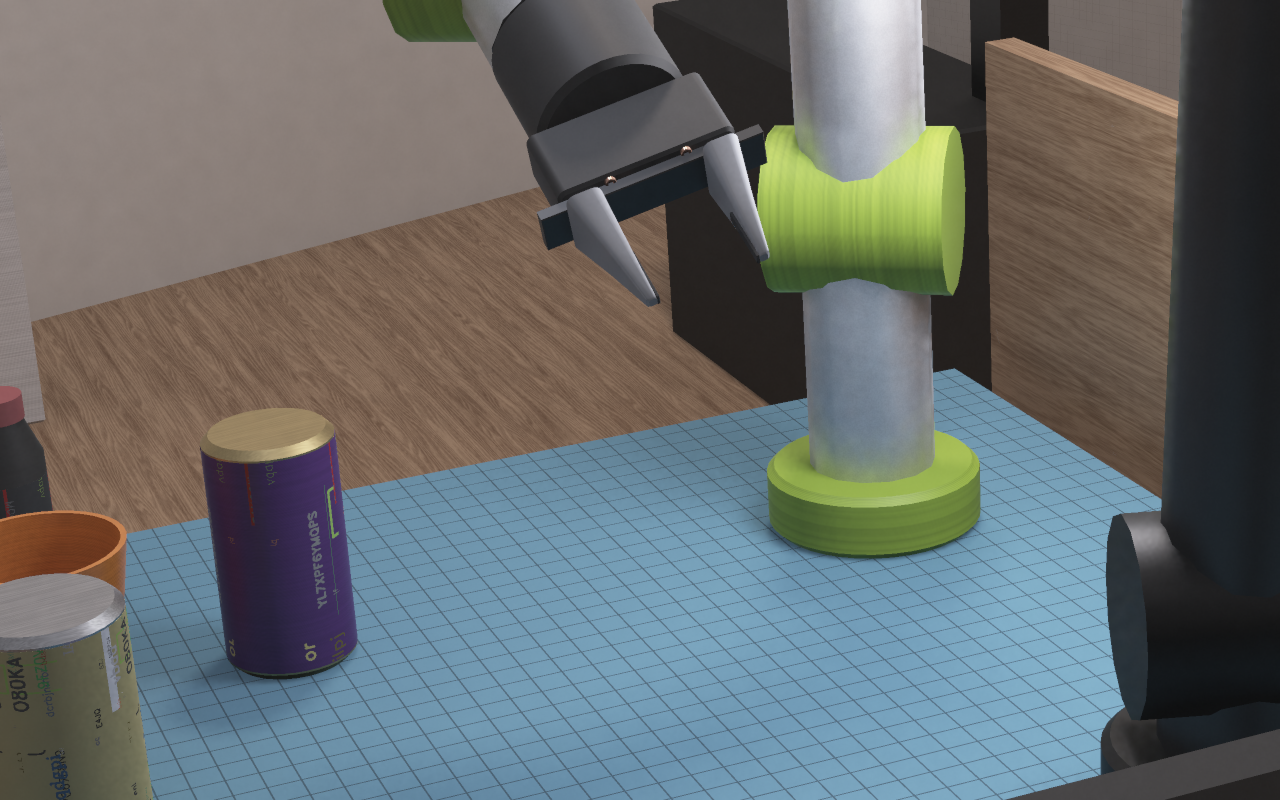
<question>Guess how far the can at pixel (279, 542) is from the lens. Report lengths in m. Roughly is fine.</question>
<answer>about 1.3 metres</answer>
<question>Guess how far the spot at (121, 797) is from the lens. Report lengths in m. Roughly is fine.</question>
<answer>about 1.2 metres</answer>
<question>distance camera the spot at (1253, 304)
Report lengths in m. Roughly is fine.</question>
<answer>about 1.0 metres</answer>
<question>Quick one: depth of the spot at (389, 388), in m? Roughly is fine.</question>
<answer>about 3.7 metres</answer>
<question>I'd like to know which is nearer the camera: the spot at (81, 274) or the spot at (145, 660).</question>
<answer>the spot at (145, 660)</answer>
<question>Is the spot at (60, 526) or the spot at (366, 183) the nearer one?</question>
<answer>the spot at (60, 526)</answer>
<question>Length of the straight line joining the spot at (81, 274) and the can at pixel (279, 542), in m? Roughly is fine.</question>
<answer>about 2.8 metres</answer>
